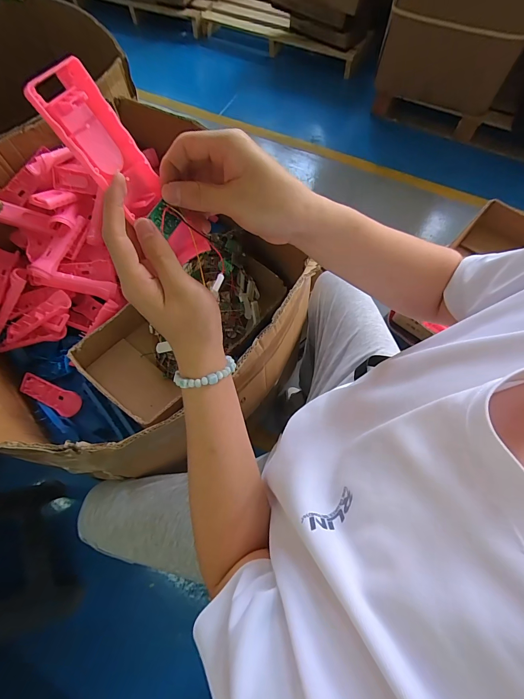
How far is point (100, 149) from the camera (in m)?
0.223
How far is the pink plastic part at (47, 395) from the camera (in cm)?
72.3
